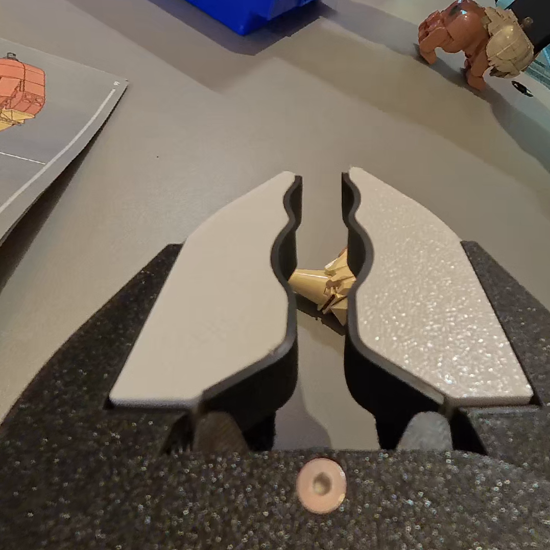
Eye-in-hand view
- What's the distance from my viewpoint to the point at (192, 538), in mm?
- 53 mm
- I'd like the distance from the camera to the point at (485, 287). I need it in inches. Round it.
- 3 in
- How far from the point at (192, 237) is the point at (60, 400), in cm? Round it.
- 4 cm
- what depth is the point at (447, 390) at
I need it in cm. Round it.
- 7 cm
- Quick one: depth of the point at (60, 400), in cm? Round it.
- 7 cm
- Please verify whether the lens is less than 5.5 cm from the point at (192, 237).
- No
